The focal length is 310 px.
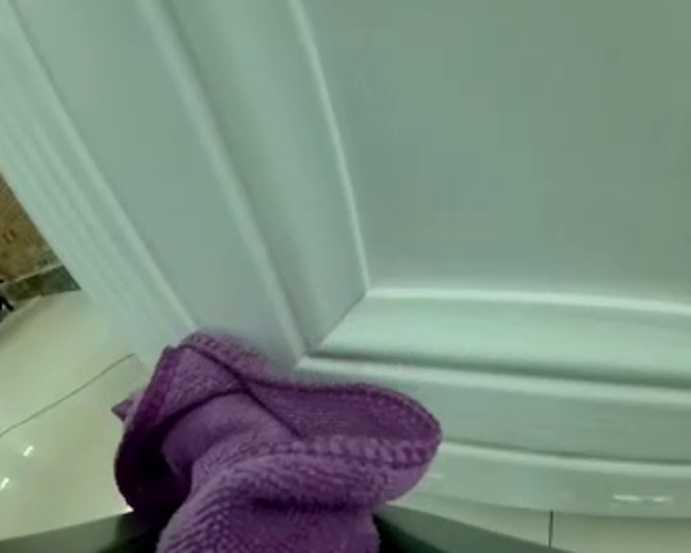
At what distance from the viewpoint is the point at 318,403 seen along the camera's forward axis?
0.072 meters

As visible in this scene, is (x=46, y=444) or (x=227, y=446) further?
(x=46, y=444)

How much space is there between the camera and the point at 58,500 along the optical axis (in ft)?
0.828

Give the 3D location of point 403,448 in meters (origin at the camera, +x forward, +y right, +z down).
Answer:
(0.061, 0.014, 0.036)

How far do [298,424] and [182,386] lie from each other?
0.103ft

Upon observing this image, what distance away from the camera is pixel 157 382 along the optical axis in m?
0.067

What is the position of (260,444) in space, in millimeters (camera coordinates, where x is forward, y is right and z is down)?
(61, -18, 38)

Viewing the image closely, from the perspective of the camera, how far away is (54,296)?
0.998m

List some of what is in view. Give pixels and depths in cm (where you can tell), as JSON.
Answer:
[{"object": "base moulding", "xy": [636, 413]}, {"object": "cabinet", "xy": [533, 83]}, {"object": "fluted corner post", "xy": [58, 83]}, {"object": "purple cloth", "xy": [275, 473], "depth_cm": 5.1}]

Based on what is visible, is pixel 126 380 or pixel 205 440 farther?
pixel 126 380

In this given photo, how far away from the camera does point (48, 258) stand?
0.877m

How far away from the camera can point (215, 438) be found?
6.3 cm

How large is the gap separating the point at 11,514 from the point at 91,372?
0.327 m

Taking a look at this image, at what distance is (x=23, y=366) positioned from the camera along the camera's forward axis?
57.8 centimetres

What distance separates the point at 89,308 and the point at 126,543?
1038mm

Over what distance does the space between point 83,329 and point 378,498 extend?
951mm

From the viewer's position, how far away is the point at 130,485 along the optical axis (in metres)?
0.064
